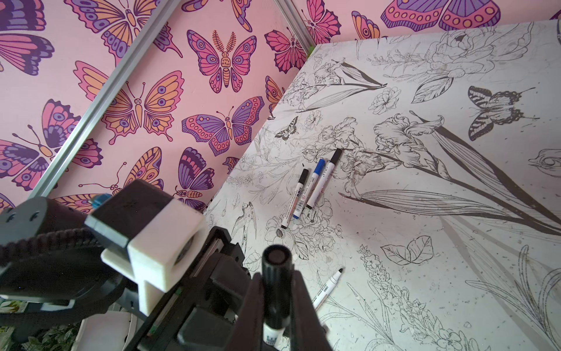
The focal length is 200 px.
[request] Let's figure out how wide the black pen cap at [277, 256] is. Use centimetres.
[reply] 1 cm
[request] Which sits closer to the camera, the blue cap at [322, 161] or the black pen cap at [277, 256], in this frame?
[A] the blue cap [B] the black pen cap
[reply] [B] the black pen cap
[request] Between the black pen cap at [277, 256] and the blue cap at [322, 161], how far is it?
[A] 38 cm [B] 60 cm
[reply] [A] 38 cm
